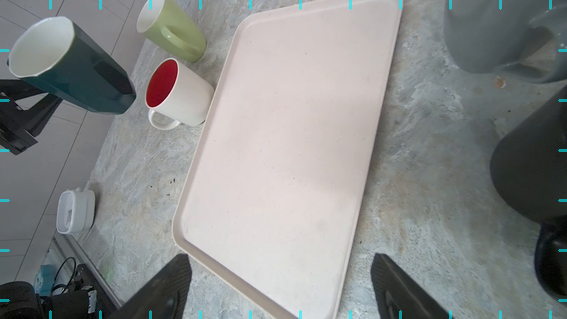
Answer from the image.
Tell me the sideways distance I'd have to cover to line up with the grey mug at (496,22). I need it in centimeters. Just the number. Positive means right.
+14.0

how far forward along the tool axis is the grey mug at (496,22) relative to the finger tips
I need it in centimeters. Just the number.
9.4

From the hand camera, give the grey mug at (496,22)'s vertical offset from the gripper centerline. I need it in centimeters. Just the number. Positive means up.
+9.2

